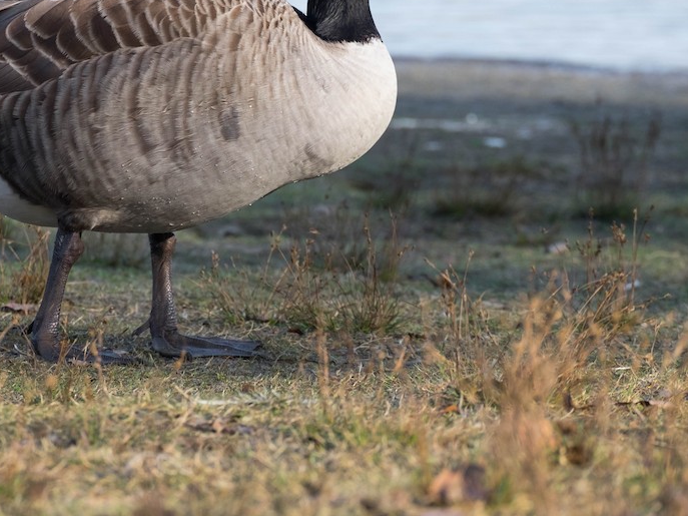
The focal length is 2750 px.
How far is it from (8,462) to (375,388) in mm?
3062

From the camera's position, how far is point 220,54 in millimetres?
11181

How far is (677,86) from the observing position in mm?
33061

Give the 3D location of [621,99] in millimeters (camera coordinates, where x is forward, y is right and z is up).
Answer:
(30884, 3102, 1771)

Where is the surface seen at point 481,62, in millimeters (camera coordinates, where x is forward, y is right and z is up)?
(36212, 1802, 2566)

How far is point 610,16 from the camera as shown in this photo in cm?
4348

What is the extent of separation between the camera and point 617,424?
9878mm

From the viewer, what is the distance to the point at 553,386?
32.7 feet

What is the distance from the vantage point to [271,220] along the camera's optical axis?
19.2 metres

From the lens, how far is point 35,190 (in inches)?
452

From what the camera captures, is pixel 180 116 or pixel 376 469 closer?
pixel 376 469

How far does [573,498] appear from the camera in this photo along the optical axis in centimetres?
781

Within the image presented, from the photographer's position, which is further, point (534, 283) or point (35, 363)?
point (534, 283)

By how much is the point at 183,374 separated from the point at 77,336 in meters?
0.64

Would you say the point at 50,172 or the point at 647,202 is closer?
the point at 50,172

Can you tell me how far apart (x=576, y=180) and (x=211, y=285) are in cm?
720

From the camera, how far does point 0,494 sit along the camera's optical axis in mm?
8066

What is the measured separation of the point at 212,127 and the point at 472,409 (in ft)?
5.88

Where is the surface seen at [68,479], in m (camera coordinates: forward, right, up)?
(8.38, -0.84, -0.67)

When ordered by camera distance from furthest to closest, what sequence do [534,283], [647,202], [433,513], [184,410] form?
[647,202] > [534,283] > [184,410] > [433,513]

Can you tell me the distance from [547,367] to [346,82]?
9.66 ft

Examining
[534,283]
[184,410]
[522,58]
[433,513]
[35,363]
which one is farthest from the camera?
[522,58]

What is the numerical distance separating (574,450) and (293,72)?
3.20m
